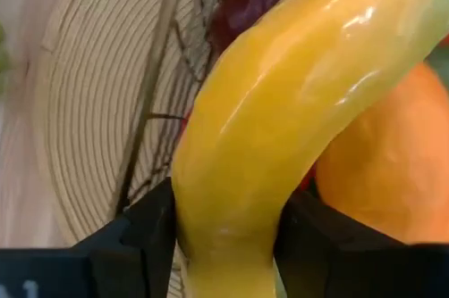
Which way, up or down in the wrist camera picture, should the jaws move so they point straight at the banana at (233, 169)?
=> up
